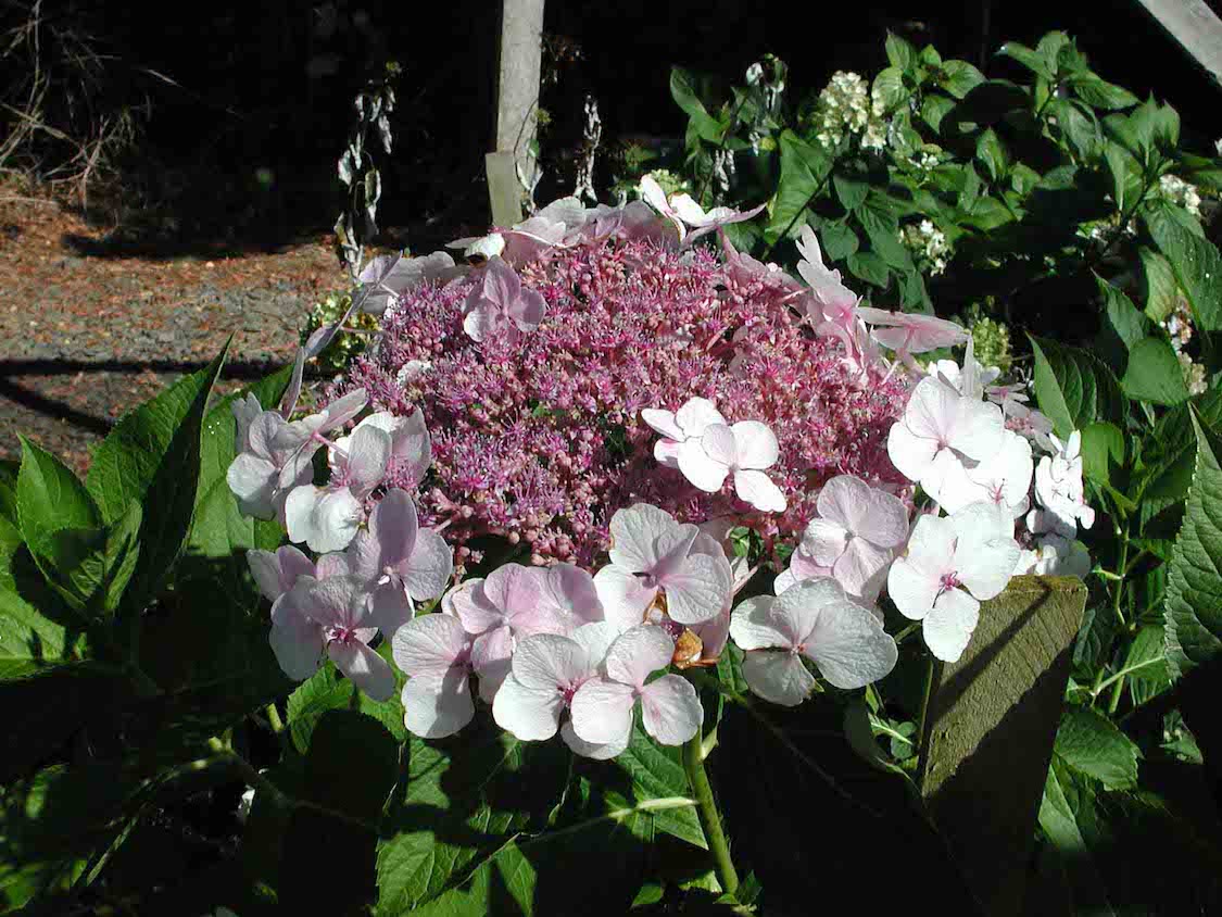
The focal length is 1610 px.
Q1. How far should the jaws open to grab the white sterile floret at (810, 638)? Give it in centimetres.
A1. Just about 3.7 cm.

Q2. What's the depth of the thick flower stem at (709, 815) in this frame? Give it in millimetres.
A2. Estimated at 451 mm.

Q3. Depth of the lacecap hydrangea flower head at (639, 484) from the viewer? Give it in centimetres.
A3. The depth is 40.1 cm.

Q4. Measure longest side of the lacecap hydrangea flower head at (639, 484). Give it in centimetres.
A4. I'd say 20.9 cm.

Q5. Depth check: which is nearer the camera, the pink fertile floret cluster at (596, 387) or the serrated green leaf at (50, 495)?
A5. That's the pink fertile floret cluster.

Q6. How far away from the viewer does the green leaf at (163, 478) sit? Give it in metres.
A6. 0.461 m or so.

